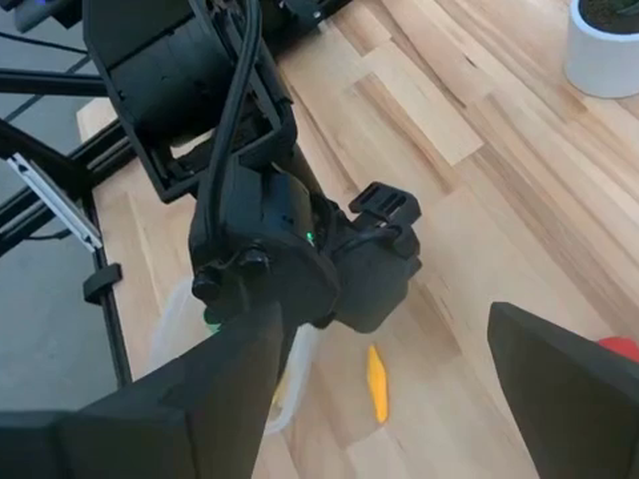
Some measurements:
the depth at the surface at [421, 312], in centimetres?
Somewhere near 39.7 centimetres.
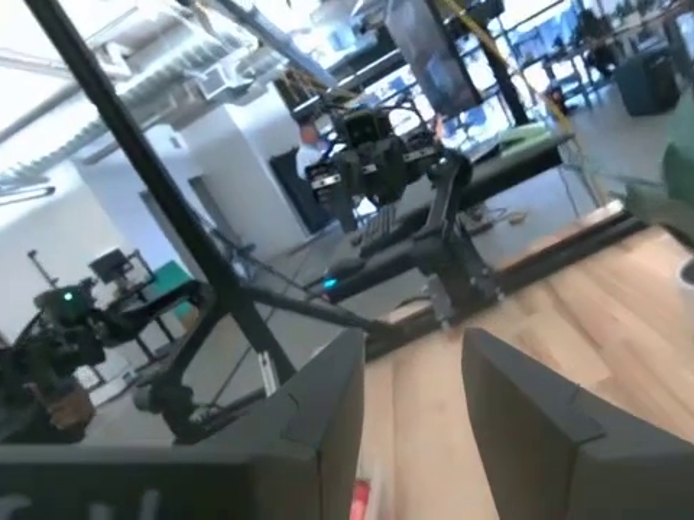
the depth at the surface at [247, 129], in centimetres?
Somewhere near 543.4 centimetres.
